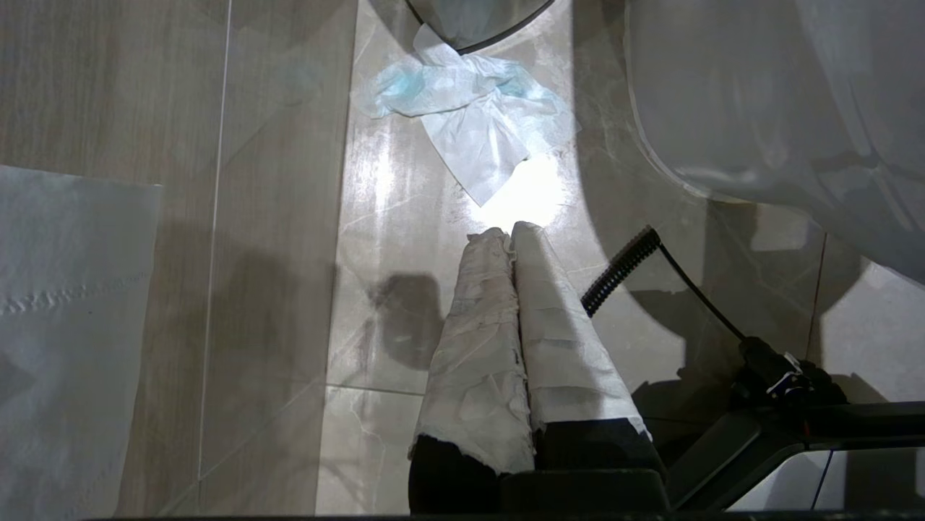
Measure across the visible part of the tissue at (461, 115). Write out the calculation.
Physical size ~ 13.9 cm
Edges: (436, 148), (506, 60)
Apparent size = sqrt((506 - 436)**2 + (148 - 60)**2) = 112 px
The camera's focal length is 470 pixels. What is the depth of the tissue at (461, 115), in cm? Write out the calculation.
Distance = focal length * physical size / apparent size = 470 * 13.9 / 112 = 58.3 cm
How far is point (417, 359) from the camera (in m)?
0.59
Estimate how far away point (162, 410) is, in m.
0.29
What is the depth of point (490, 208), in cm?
59.3
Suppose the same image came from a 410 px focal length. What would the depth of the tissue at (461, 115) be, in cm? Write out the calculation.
Distance = focal length * physical size / apparent size = 410 * 13.9 / 112 = 50.9 cm
